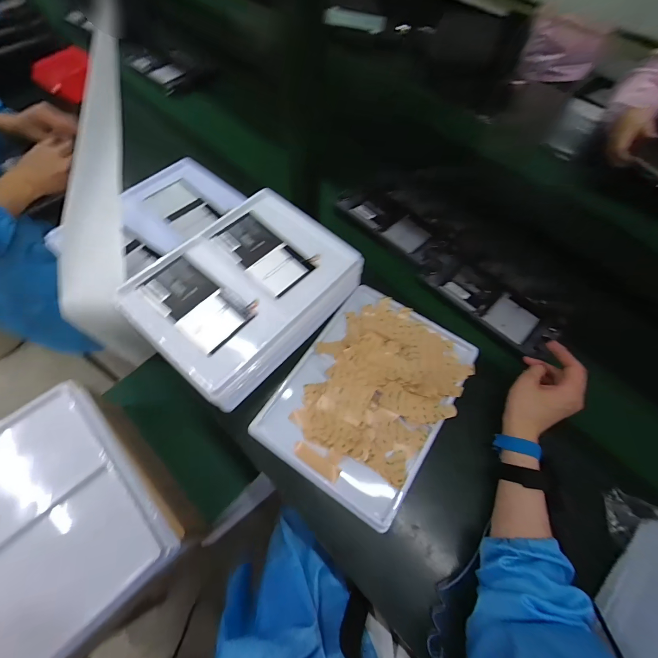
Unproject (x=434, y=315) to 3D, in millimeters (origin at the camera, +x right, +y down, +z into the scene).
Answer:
(207, -27, 625)

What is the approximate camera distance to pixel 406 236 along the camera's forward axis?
0.678 meters

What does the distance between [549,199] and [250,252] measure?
91.8 cm

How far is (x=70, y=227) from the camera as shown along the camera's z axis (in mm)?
497

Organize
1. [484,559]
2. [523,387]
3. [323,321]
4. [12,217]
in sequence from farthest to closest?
1. [12,217]
2. [323,321]
3. [523,387]
4. [484,559]

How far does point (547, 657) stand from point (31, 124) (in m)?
1.222

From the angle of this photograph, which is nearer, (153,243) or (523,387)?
(523,387)

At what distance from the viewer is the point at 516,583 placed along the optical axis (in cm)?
35.7

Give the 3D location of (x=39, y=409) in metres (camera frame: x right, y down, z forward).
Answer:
(-0.464, 0.129, 0.512)

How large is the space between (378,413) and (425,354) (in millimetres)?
135

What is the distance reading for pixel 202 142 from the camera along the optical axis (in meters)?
0.961

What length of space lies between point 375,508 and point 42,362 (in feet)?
5.078

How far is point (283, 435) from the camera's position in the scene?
0.488 m

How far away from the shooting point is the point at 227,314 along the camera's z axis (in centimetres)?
49.6

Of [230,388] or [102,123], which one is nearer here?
[230,388]

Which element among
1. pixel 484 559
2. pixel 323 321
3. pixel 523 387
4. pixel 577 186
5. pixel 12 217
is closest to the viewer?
pixel 484 559

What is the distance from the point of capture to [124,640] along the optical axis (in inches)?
36.10

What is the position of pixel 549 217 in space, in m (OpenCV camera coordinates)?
(0.636, -0.323, 0.922)

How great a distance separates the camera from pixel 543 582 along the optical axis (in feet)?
1.147

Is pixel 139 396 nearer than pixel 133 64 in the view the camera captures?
Yes

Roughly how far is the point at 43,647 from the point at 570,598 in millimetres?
731

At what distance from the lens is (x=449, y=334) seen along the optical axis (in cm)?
56.0

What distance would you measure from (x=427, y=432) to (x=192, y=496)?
0.508m
